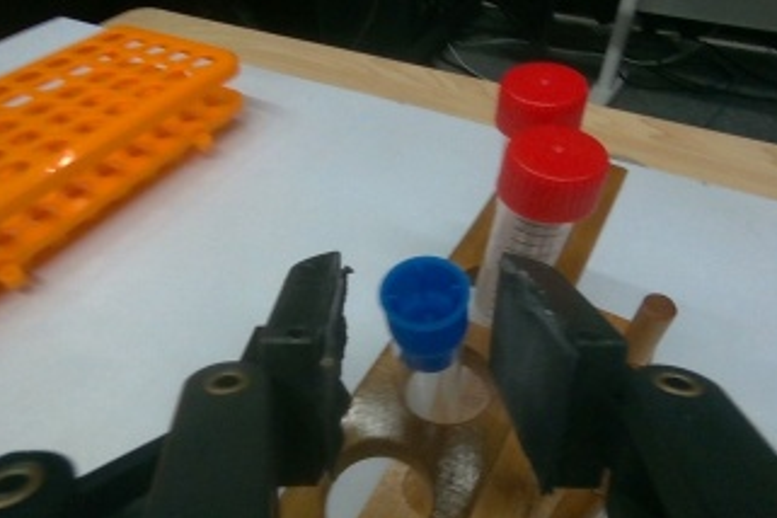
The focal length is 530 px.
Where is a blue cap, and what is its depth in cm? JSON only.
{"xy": [427, 286], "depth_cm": 7.9}
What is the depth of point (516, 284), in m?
0.090
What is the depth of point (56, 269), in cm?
27.8
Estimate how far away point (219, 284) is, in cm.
26.5
